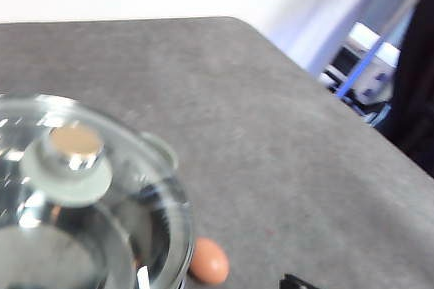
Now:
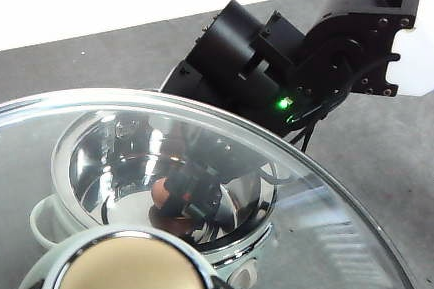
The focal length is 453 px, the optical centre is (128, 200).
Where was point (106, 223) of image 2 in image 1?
out of view
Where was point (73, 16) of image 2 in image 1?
out of view
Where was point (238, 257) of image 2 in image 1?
out of view
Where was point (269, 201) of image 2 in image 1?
[180, 252]
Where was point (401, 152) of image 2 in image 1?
[275, 187]
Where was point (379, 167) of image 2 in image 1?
[258, 202]
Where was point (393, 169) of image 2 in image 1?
[270, 204]
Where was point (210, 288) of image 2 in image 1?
on the gripper
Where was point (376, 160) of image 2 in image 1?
[255, 194]
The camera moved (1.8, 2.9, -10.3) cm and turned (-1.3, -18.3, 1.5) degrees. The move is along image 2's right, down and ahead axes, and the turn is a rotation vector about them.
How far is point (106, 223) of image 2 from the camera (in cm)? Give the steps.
In image 1: out of view, so can't triangulate
Estimated depth ≈ 40.2 cm
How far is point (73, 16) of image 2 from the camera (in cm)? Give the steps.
In image 1: out of view, so can't triangulate
Estimated depth ≈ 84.0 cm
